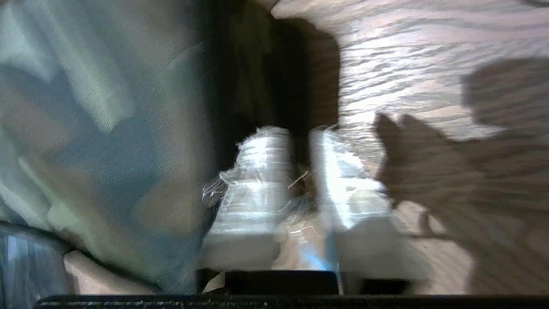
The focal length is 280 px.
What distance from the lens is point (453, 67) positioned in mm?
222

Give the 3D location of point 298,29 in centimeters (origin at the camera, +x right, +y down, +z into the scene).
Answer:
(2.2, -12.3, 26.8)

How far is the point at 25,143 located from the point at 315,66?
0.247 m

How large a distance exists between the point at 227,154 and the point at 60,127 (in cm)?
11.6

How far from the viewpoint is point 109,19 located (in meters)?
0.132

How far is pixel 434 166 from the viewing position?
9.43 inches

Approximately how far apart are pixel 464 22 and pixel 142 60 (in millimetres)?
234

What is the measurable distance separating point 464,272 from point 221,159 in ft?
0.787

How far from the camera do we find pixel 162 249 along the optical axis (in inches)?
6.41

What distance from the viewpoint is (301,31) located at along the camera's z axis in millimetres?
269

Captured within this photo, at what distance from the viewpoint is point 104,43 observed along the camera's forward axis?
0.449ft

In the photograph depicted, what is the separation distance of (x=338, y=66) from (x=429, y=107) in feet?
0.289

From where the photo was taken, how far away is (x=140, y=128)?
14.3 cm

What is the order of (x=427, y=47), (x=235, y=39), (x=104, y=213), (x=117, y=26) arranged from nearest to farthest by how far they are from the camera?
(x=117, y=26), (x=235, y=39), (x=104, y=213), (x=427, y=47)

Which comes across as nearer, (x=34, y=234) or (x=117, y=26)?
(x=117, y=26)

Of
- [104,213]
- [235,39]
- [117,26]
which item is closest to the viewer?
[117,26]

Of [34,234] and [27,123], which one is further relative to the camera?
[34,234]

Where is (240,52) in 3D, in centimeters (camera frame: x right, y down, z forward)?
(-2.0, -6.0, 16.1)

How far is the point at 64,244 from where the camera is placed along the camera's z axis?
22.5 centimetres

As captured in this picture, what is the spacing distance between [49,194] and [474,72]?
0.343 metres

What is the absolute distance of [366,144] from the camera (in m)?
0.263

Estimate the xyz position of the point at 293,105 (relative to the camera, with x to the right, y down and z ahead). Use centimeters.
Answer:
(1.7, -4.9, 26.8)

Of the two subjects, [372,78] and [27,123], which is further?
[372,78]
